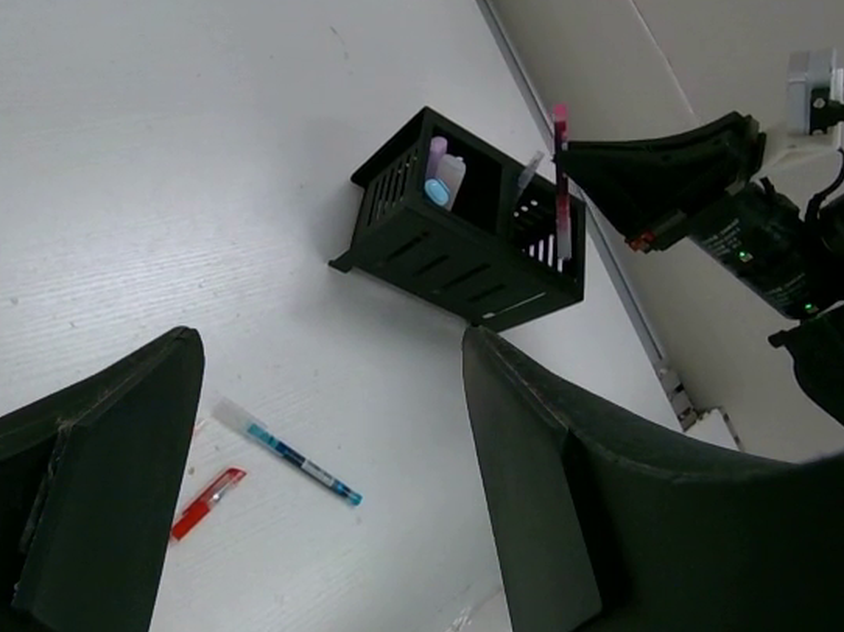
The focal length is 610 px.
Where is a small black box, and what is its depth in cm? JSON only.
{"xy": [480, 259], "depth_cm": 49.5}
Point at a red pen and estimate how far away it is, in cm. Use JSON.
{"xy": [211, 497], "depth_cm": 43.7}
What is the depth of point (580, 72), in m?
0.81
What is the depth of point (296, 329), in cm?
52.2
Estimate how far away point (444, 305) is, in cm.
58.3
